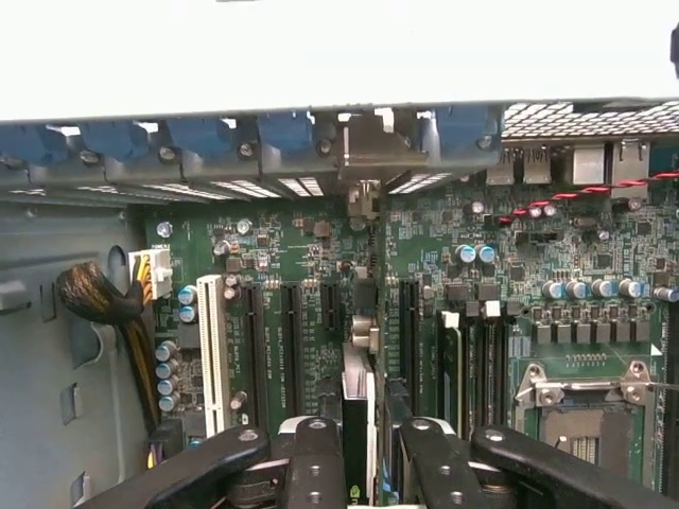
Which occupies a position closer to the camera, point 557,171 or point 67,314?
point 67,314

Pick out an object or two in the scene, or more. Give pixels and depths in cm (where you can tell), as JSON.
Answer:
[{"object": "gpu", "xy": [359, 397]}, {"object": "green motherboard", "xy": [307, 265], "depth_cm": 21.9}, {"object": "square metal-framed processor socket", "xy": [577, 407], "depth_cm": 22.3}]

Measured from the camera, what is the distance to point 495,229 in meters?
0.22

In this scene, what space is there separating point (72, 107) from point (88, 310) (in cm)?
10.8

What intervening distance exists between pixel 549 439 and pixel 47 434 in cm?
23.6

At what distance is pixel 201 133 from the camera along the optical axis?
95mm

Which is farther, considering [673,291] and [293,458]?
[673,291]

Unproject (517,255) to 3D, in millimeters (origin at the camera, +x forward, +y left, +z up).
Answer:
(219, -94, 3)

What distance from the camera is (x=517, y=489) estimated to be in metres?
0.09

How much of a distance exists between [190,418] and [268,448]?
0.474ft

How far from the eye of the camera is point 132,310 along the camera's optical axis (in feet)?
0.55

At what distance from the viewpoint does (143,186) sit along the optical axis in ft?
0.41

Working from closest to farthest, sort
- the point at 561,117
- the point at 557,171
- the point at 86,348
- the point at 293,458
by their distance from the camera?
the point at 293,458
the point at 561,117
the point at 86,348
the point at 557,171

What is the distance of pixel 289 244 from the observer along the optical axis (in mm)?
219

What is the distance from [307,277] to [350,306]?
0.03m

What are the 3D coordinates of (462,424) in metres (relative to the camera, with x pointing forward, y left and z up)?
(0.223, -0.067, -0.089)

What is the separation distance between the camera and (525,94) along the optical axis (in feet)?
0.21

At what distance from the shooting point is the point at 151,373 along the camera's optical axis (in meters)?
0.21
